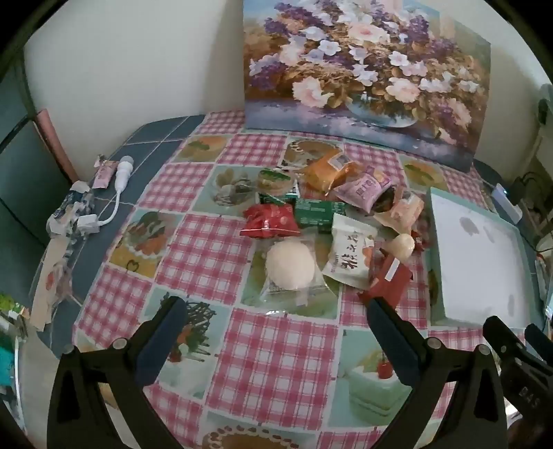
Question: How much is the distance from the surface at (387, 383) to the surface at (342, 377)?
Answer: 6cm

Question: What is the depth value of the surface at (324, 361)?
Answer: 19cm

Question: I want to know how far the surface at (271, 86) is from the surface at (218, 291).
Answer: 42cm

Question: how far is the surface at (324, 361) from the surface at (161, 392) in real life
Answer: 19cm

Question: Depth-wise, which is further back, the surface at (161, 392) or the surface at (244, 186)?
Answer: the surface at (244, 186)

Question: Is the surface at (342, 377) less than 36cm out from the lens? Reply YES or NO.
Answer: YES

Question: Depth order question: does the surface at (218, 291) come after the surface at (271, 86) going away from the camera? Reply YES or NO.
Answer: NO

